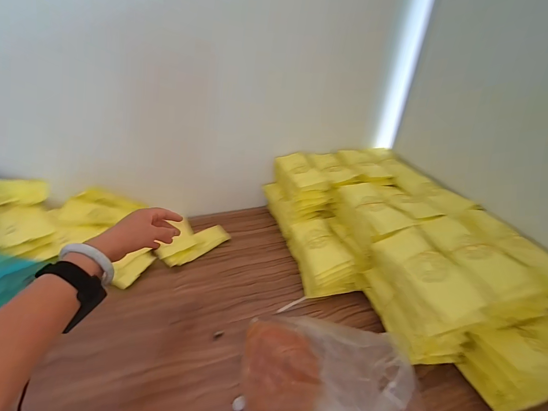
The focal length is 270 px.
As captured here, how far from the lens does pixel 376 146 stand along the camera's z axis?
0.844 m

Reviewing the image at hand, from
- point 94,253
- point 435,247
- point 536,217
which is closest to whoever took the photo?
point 94,253

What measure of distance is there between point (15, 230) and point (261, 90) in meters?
0.691

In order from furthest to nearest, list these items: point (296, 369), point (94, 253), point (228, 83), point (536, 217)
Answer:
point (228, 83), point (536, 217), point (296, 369), point (94, 253)

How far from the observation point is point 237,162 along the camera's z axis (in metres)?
0.884

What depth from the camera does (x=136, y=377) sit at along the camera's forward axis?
0.463m

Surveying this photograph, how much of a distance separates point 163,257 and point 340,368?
445 millimetres

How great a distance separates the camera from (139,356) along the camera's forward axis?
1.587 ft

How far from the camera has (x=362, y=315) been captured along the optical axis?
0.548 metres

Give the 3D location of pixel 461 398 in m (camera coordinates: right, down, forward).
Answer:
(0.309, 0.319, 0.449)

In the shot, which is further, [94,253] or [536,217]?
[536,217]

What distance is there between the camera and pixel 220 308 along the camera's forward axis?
1.887 ft

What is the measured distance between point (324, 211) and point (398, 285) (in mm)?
278

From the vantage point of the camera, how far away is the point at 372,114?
805 mm

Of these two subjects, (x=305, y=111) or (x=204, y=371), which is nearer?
(x=204, y=371)

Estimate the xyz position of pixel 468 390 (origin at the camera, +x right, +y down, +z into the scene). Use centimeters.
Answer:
(31.9, 30.3, 44.5)

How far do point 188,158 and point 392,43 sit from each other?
0.652 m

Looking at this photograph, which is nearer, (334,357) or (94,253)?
(94,253)

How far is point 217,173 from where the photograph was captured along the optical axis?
2.882 ft

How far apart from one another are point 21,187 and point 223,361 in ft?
1.967

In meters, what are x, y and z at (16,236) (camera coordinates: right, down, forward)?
(-0.523, 0.062, 0.546)

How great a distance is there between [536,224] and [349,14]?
0.645m

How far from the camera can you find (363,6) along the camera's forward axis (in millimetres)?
662
